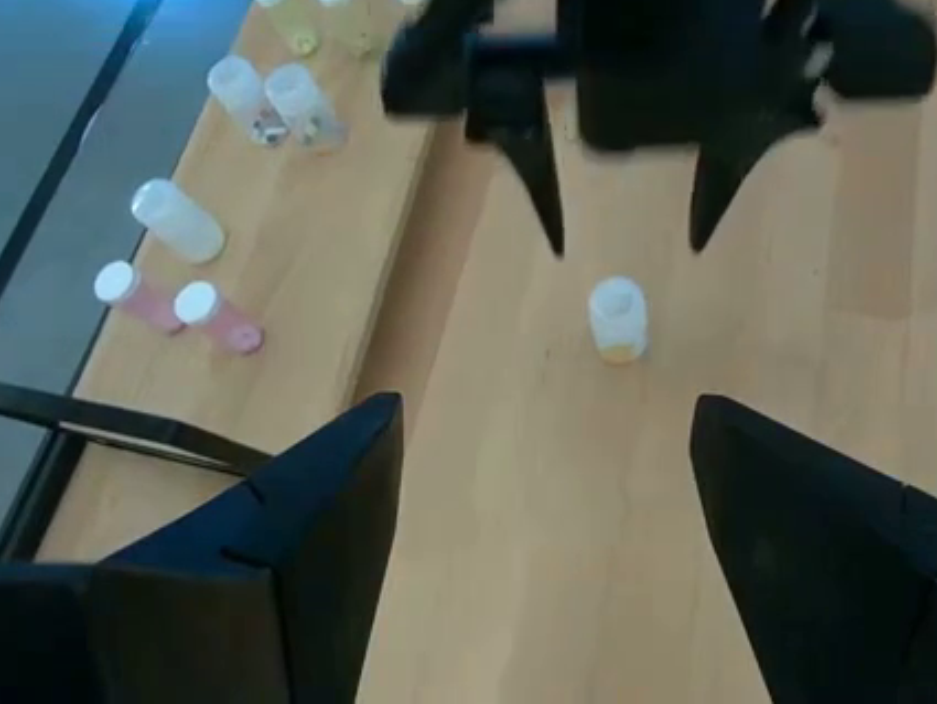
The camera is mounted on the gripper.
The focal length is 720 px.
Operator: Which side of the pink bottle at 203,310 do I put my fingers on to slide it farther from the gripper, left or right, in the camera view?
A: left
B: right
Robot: B: right
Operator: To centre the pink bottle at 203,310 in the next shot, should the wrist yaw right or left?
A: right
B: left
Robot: B: left
